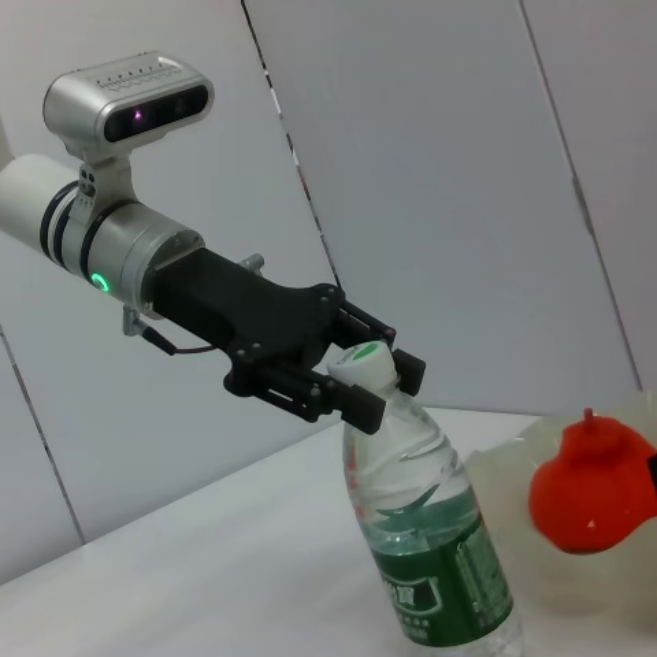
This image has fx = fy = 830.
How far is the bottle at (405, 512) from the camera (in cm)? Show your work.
Real size ≈ 6.3 cm
Edges: (360, 529), (473, 487)
Size in pixels = √((473 - 360)² + (529 - 487)²) = 121 px
Distance = focal length · real size / size in pixels = 830 · 6.3 / 121 = 43.2 cm
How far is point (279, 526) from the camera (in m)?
0.763
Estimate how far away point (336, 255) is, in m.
1.046
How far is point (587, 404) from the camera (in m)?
0.745
